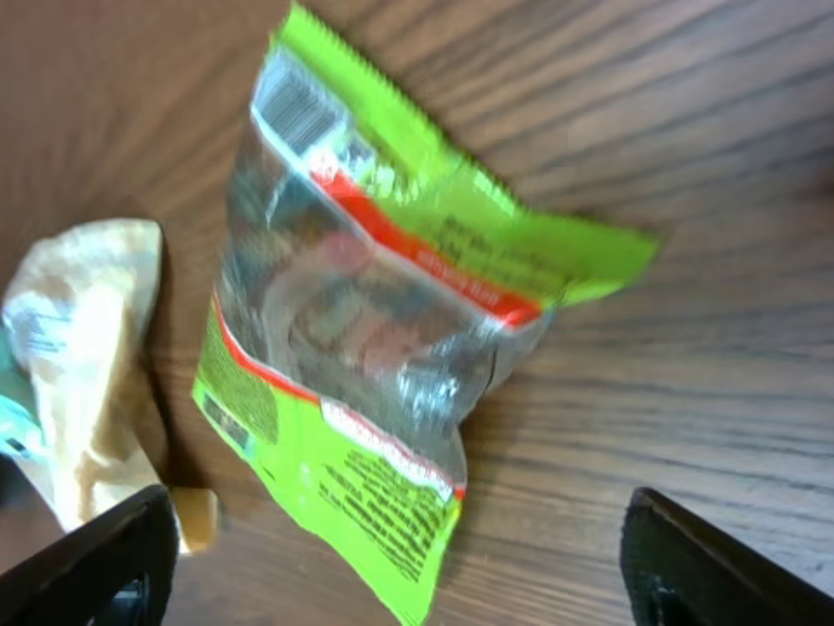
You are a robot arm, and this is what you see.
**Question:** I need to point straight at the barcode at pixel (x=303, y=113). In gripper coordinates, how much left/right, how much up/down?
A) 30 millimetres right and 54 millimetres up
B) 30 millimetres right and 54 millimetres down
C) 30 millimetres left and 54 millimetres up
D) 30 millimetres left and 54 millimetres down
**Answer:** C

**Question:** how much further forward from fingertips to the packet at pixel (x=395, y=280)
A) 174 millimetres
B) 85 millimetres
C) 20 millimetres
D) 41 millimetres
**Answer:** B

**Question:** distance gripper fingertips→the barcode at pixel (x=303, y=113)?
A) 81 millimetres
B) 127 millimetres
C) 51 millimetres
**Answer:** B

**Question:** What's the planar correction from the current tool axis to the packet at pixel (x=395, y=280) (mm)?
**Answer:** 1 millimetre left, then 9 millimetres up.

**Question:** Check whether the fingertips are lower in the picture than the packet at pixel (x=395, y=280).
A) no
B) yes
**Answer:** B

